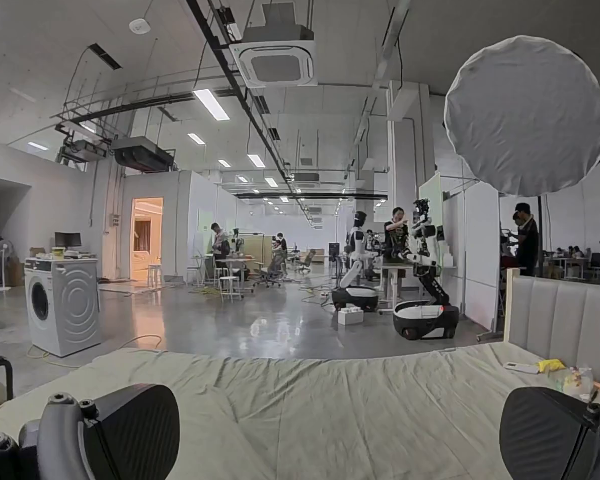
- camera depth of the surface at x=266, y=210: 26 feet
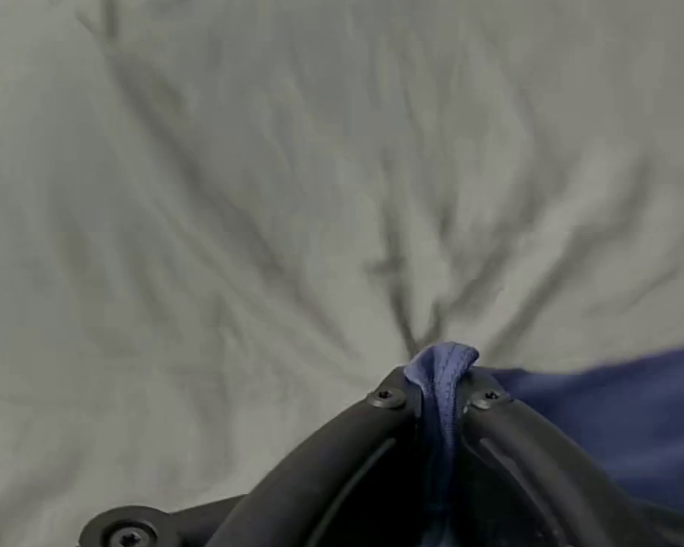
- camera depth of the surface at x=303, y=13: 1 foot
